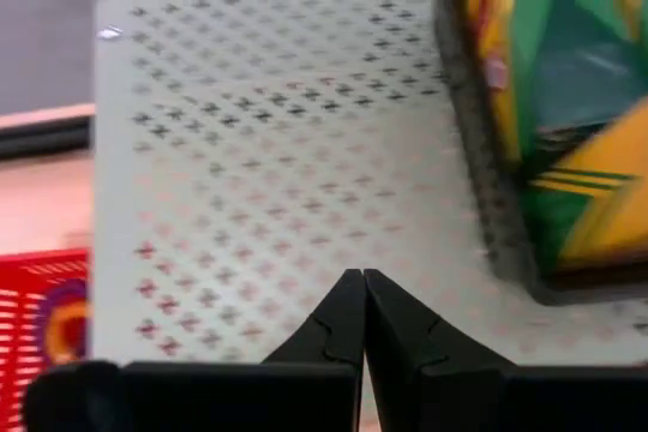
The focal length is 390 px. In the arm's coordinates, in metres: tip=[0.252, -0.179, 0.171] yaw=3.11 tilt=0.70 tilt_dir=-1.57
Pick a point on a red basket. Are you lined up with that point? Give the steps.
Red basket: pixel (4, 361)
Spot straight below the gripper: (354, 305)
Error right in the picture ≈ -0.215 m
Error up in the picture ≈ -0.026 m
Picture right, in the arm's axes = (cos(yaw), sin(yaw)) = (cos(3.11), sin(3.11)) = (-1.000, 0.032)
Picture up, in the arm's axes = (-sin(yaw), cos(yaw)) = (-0.032, -1.000)
Move = error right × picture right + error up × picture up = -0.215 × (-1.000, 0.032) + (-0.026) × (-0.032, -1.000) = (0.216, 0.019) m
New position = tip + move = (0.252, -0.179) + (0.216, 0.019) = (0.468, -0.160) m
Distance to move = √(0.216² + 0.019²) = 0.217 m
Lined up (within 0.02 m)? 0.217 ≥ 0.02, so no
